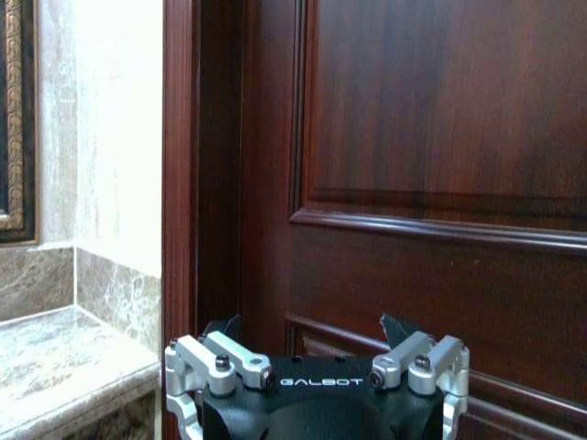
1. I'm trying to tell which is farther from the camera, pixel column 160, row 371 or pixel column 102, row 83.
Pixel column 102, row 83.
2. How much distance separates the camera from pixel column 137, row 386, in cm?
52.2 cm.
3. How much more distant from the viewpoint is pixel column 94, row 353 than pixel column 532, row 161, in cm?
21.8 cm.
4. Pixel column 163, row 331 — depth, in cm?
54.6 cm.
